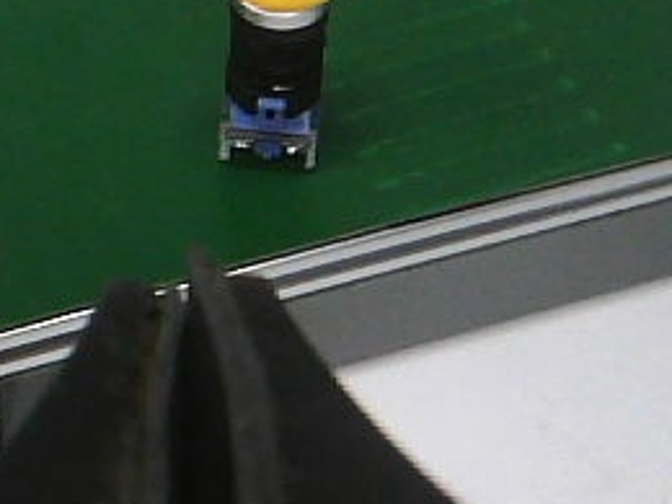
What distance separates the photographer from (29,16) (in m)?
0.42

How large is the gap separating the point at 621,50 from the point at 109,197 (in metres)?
0.18

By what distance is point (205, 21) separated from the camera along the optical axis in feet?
1.40

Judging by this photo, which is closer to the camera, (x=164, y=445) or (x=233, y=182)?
(x=164, y=445)

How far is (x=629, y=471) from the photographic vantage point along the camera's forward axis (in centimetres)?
42.2

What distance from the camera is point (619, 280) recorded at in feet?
1.50

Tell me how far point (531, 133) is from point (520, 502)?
0.371 feet

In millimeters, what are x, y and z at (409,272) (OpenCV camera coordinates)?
(22, 6, 403)

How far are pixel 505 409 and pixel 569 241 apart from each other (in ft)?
0.19

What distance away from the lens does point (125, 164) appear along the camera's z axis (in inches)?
15.28

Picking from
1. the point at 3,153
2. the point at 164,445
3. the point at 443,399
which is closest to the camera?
the point at 164,445

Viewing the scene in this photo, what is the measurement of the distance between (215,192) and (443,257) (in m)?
0.07

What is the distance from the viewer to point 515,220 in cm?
40.2

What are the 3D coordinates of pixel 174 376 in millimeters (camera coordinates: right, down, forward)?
(-13, 10, 105)

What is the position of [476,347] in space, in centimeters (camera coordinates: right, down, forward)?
(4.6, 3.1, 44.4)

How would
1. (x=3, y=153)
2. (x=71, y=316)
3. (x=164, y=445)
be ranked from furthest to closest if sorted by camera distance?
(x=3, y=153) > (x=71, y=316) > (x=164, y=445)

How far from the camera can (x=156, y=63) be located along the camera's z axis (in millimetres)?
414

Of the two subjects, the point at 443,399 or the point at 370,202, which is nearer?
the point at 370,202

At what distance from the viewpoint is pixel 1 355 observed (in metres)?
0.35

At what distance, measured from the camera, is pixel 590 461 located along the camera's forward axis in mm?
424

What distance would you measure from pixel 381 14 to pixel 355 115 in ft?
0.16

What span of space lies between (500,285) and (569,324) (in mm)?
37
